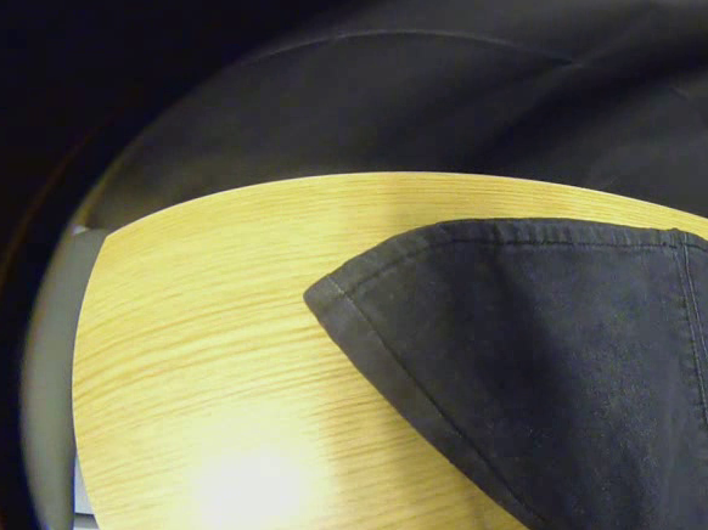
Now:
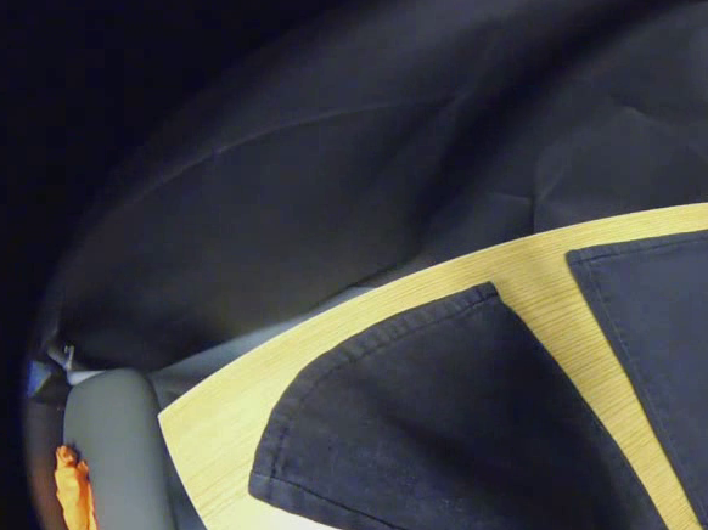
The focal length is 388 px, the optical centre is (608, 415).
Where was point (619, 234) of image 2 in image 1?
out of view
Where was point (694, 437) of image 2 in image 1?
out of view
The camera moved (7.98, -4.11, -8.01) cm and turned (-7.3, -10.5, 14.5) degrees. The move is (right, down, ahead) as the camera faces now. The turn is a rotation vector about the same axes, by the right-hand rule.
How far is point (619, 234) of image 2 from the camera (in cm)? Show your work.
Match in image 1: out of view, so can't triangulate
Estimated depth ≈ 34.7 cm
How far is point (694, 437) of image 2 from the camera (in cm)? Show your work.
Match in image 1: out of view, so can't triangulate
Estimated depth ≈ 33.8 cm
